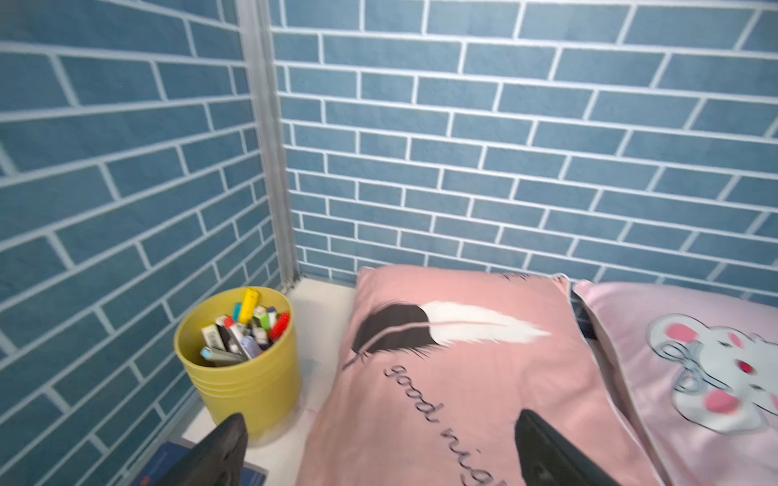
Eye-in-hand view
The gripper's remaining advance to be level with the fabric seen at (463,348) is 7.4 in.
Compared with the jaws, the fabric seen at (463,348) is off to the right.
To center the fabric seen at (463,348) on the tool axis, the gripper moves 3.8 in to the right and 6.6 in down.
